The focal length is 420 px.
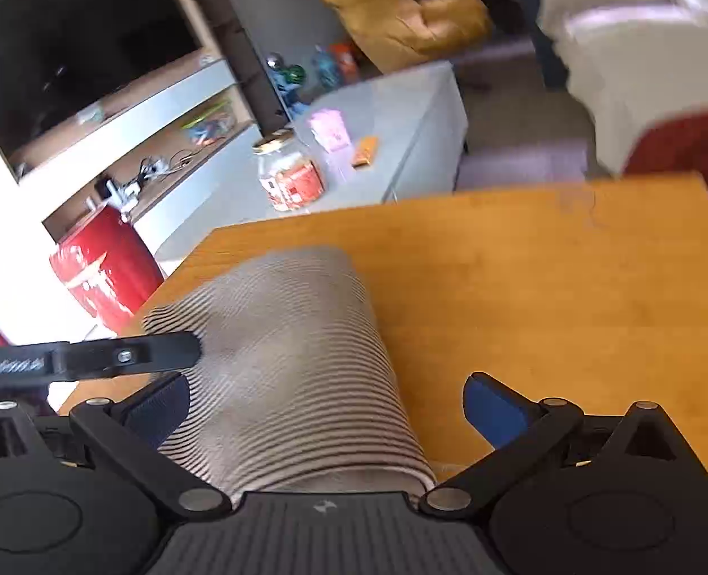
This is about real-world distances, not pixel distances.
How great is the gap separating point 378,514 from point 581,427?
53mm

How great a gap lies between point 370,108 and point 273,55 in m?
2.52

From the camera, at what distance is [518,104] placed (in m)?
1.92

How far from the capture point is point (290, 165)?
0.77m

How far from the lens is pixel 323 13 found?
395.5 centimetres

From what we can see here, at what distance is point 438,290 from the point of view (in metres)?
0.31

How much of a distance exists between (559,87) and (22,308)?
2.91m

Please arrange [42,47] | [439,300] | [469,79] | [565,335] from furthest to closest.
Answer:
[469,79] → [42,47] → [439,300] → [565,335]

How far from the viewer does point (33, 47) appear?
4.718ft

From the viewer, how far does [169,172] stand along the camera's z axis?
243.4 cm

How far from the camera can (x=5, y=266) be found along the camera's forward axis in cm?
141.3

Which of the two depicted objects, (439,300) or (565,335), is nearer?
(565,335)

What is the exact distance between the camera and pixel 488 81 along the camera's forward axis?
7.750 ft

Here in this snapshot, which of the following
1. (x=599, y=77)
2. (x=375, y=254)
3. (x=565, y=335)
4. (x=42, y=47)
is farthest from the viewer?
(x=42, y=47)

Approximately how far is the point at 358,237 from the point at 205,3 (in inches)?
119.37

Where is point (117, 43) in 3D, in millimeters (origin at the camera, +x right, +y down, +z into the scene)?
(-1374, -1446, 1899)

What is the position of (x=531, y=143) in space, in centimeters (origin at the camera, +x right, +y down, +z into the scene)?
(73.2, -57.5, 154.6)

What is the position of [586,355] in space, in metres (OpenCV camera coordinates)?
(0.135, 0.040, 0.216)

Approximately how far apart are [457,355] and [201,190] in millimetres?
2446

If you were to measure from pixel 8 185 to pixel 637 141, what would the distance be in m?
2.16

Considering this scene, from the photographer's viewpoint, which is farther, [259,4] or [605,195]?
[259,4]

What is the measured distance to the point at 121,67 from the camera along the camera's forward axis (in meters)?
1.96
